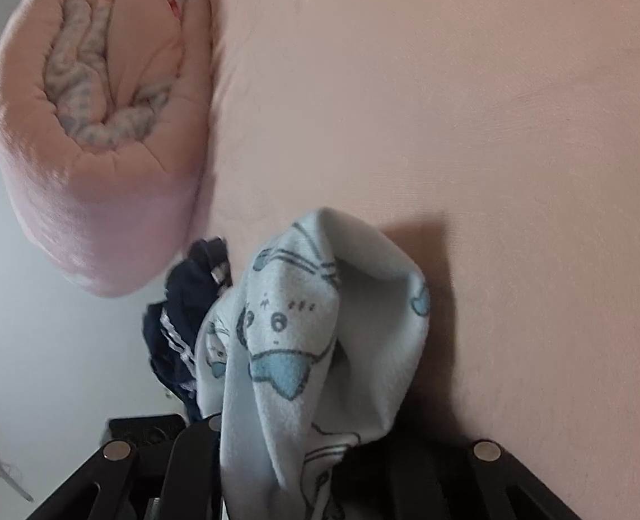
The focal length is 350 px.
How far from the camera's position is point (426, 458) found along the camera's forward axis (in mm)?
68

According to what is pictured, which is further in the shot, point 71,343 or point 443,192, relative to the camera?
point 71,343

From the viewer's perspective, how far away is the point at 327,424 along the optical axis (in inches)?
2.80

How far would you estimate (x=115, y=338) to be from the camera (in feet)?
4.945

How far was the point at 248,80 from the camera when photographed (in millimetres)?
226

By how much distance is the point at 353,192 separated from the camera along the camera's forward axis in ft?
0.359

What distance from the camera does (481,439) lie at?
0.065 meters

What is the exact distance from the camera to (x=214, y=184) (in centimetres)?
35.6

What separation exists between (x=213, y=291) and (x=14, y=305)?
174.6 centimetres

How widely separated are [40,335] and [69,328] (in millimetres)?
182

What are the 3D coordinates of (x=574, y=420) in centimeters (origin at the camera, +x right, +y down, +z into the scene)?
(4.4, 2.7, 4.3)

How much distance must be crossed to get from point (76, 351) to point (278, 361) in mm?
1864

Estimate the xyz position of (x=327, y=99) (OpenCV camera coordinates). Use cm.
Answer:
(0.3, -6.0, 12.1)

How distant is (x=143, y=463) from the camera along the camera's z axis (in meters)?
0.063

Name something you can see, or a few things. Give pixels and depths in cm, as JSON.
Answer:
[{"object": "navy garment", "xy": [177, 324], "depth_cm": 27.3}, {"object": "bed sheet", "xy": [530, 129], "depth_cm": 5.0}, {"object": "rolled pink quilt", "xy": [93, 100], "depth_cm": 36.9}]

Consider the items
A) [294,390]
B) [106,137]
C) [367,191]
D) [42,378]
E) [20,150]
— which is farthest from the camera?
[42,378]

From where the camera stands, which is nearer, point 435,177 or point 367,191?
point 435,177

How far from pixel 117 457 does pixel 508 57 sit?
0.117 meters
